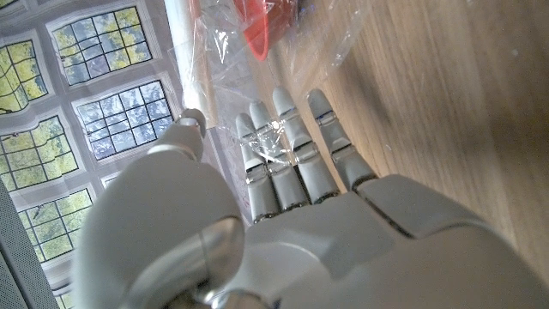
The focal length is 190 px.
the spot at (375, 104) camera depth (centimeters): 16
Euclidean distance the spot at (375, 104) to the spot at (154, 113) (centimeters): 66
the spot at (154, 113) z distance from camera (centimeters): 62
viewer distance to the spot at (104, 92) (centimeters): 61
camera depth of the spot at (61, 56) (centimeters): 60
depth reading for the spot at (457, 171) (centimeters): 11
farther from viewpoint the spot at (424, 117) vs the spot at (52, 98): spot at (52, 98)
